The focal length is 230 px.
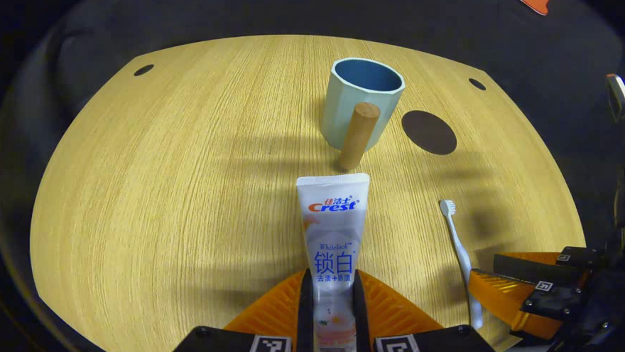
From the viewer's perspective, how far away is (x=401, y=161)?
0.242 metres

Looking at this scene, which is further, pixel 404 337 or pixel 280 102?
pixel 280 102

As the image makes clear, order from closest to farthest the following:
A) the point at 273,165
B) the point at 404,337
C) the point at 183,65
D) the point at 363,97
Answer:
the point at 404,337 < the point at 363,97 < the point at 273,165 < the point at 183,65

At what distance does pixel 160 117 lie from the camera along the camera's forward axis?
26.0 centimetres

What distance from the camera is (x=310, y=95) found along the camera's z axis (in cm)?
29.4

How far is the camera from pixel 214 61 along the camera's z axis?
0.340m

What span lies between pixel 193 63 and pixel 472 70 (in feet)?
2.154

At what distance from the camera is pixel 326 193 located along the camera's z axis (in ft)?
0.362

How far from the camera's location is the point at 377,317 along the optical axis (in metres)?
0.085

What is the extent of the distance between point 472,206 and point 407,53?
0.397 metres

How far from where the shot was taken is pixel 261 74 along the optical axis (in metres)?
0.318

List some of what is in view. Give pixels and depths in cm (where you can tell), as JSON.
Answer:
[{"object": "dark coaster", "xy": [430, 133], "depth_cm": 27.1}, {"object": "desk", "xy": [162, 195], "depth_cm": 20.0}, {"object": "cup", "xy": [362, 102]}, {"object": "paste", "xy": [332, 244], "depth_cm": 11.9}]

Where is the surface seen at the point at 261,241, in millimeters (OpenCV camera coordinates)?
(-45, 63, 185)

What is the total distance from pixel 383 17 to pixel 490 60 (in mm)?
352

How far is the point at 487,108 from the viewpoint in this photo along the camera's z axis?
0.337 m

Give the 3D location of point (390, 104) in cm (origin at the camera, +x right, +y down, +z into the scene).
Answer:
(6.9, -7.4, 18.7)

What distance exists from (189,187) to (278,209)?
3.81 inches

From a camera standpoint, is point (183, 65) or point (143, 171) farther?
point (183, 65)
